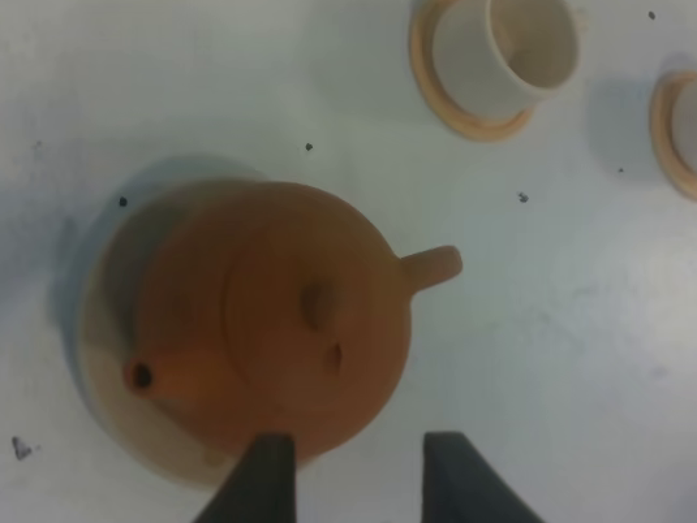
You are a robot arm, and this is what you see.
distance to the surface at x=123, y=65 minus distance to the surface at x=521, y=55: -8.5 centimeters
